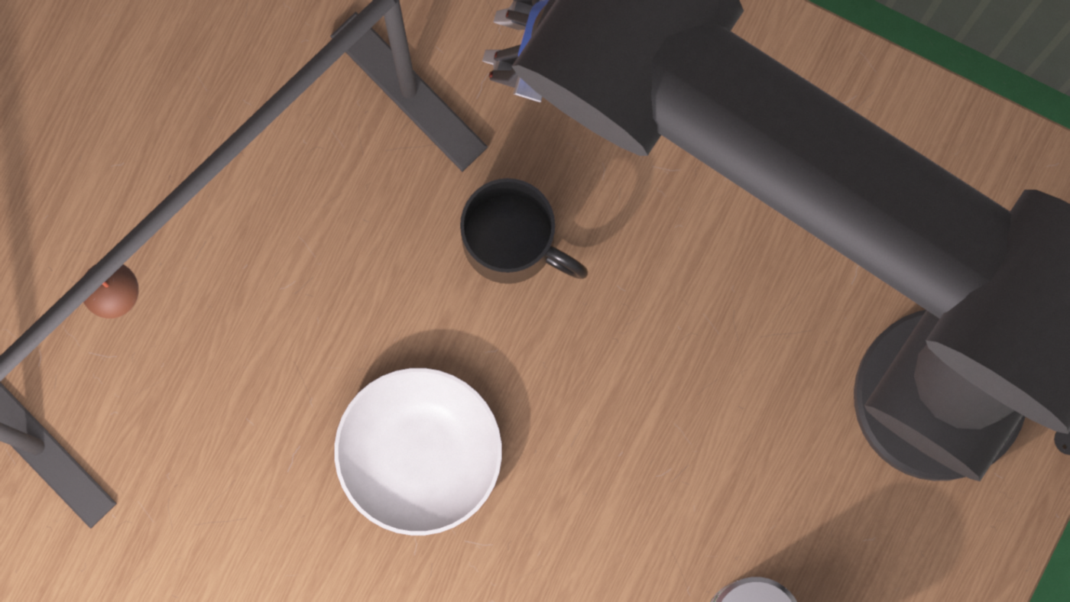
Q: Compute the depth of the ball @ (x=115, y=295) in camera coordinates. In metres, please.
A: 2.65 metres
Q: Say the depth of the bowl @ (x=417, y=451). In metres, please.
A: 3.02 metres
Q: Distance of the spot at pixel (x=893, y=469) from the lens, in metres?
A: 3.03 metres
Q: Please report the distance between the lens and the mug @ (x=512, y=233). In metres, please.
A: 3.04 metres
Q: How far back from the lens is the spot at pixel (x=371, y=324), in metres?
A: 3.04 metres
Q: What distance is the spot at pixel (x=67, y=387) from the camera at, in metres?
A: 3.03 metres
Q: Could you work out the distance between the ball @ (x=115, y=295) and the spot at pixel (x=371, y=324), in metres?
A: 0.42 metres
Q: Give me the range from the camera to the spot at pixel (x=436, y=590). In metres, please.
A: 3.02 metres
